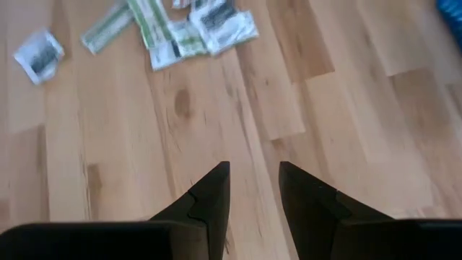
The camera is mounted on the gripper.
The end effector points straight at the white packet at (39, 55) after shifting 0.24 meters left and 0.04 meters up.
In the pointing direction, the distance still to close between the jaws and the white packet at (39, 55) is 0.19 meters.
